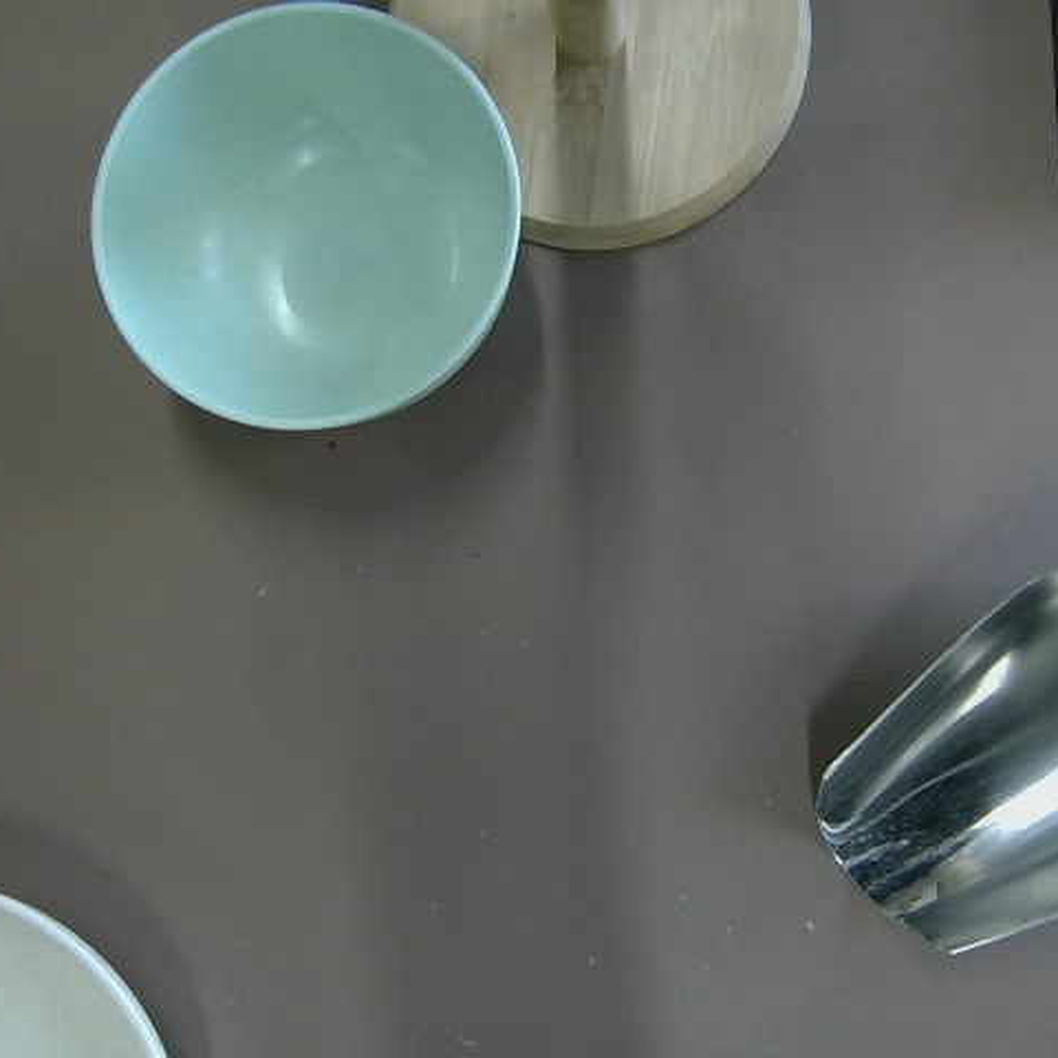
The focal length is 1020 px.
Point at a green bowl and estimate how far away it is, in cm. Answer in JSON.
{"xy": [307, 214], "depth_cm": 35.9}
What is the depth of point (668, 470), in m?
0.357
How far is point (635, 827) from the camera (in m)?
0.350
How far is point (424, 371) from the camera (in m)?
0.326
